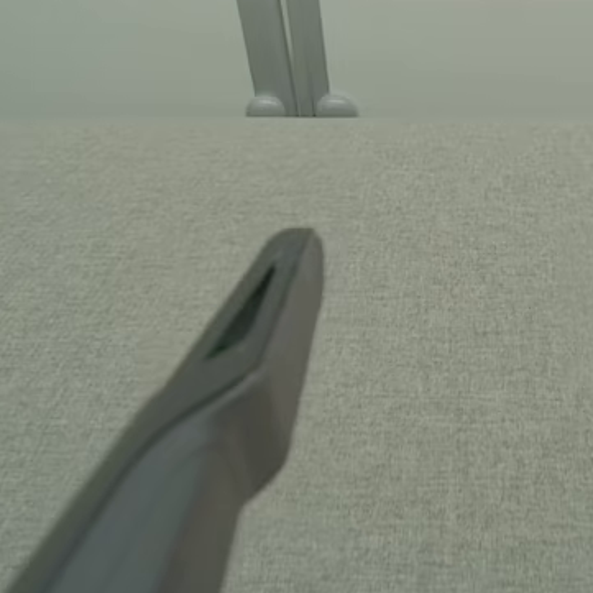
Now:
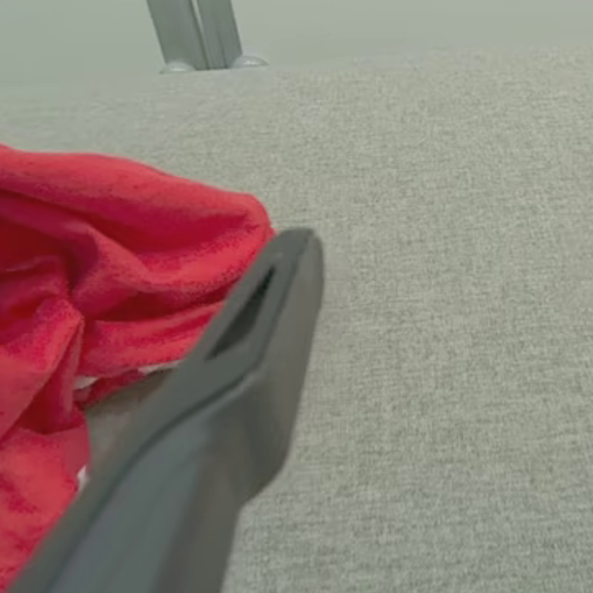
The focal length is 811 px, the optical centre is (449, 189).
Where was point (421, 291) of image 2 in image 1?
[493, 389]
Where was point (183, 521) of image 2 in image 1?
on the gripper
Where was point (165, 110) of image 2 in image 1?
[253, 162]
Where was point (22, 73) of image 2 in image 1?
[116, 92]
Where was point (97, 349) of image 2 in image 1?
hidden
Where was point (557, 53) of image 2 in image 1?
out of view
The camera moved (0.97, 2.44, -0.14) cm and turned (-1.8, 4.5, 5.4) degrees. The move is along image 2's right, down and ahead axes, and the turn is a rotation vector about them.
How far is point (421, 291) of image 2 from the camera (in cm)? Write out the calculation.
In image 1: (493, 389)
Lens distortion: small
Without the rotation = (493, 389) rotated by (1.8, -4.5, -5.4) degrees = (447, 360)
Parallax in y = 360 − 291 = 69 px
Pixels from centre = 360 − 189 = 171 px
Depth = (focal length × move down − pixels from centre × move ahead) / parallax = (811 × 2.44 − 171 × (-0.14)) / 69 = (1978.84 − (-23.94)) / 69 = 2002.78 / 69 = 29.0 cm
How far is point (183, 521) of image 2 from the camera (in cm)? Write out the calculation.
In image 1: it moves with the camera, so can't triangulate
Depth ≈ 6.8 cm
